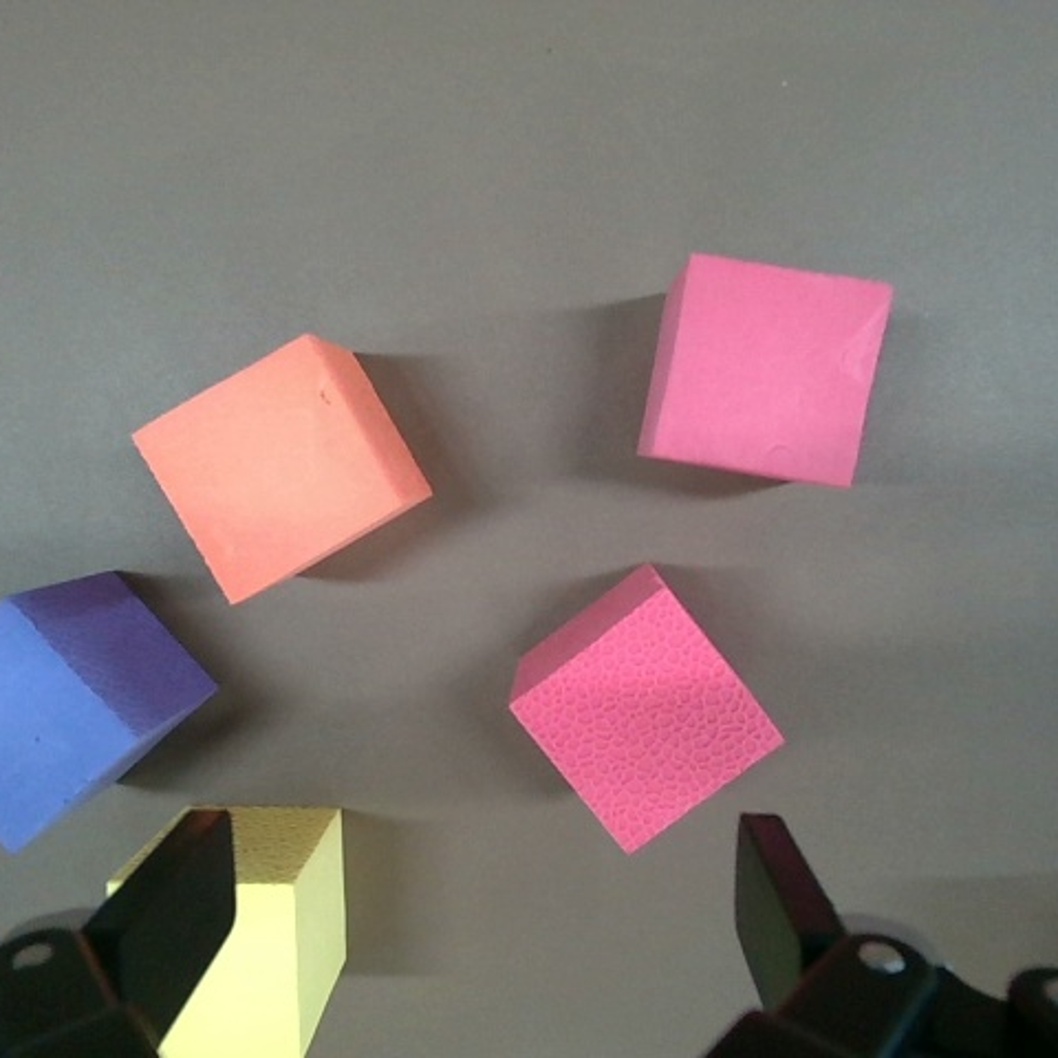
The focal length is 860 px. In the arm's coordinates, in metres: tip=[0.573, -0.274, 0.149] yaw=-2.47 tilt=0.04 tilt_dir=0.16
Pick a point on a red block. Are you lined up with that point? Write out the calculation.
Red block: pixel (644, 708)
Spot straight below the gripper: (514, 722)
Gap right in the image ≈ 0.040 m
Gap up in the image ≈ 0.003 m
Image right, in the arm's axes = (cos(yaw), sin(yaw)) = (cos(-2.47), sin(-2.47)) = (-0.783, -0.622)
Image up, in the arm's axes = (-sin(yaw), cos(yaw)) = (0.622, -0.783)
Move = gap right × image right + gap up × image up = 0.040 × (-0.783, -0.622) + 0.003 × (0.622, -0.783) = (-0.029, -0.027) m
Goal = tip + move = (0.573, -0.274) + (-0.029, -0.027) = (0.544, -0.301) m
Length of the move = √((-0.029)² + (-0.027)²) = 0.040 m
Lined up (within 0.02 m)? 0.040 ≥ 0.02, so no
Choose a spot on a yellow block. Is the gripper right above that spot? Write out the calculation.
Yellow block: pixel (287, 940)
Spot straight below the gripper: (514, 722)
Gap right in the image ≈ -0.073 m
Gap up in the image ≈ -0.071 m
Image right, in the arm's axes = (cos(yaw), sin(yaw)) = (cos(-2.47), sin(-2.47)) = (-0.783, -0.622)
Image up, in the arm's axes = (-sin(yaw), cos(yaw)) = (0.622, -0.783)
Move = gap right × image right + gap up × image up = -0.073 × (-0.783, -0.622) + (-0.071) × (0.622, -0.783) = (0.013, 0.101) m
Goal = tip + move = (0.573, -0.274) + (0.013, 0.101) = (0.586, -0.173) m
Length of the move = √(0.013² + 0.101²) = 0.102 m
Lined up (within 0.02 m)? 0.102 ≥ 0.02, so no
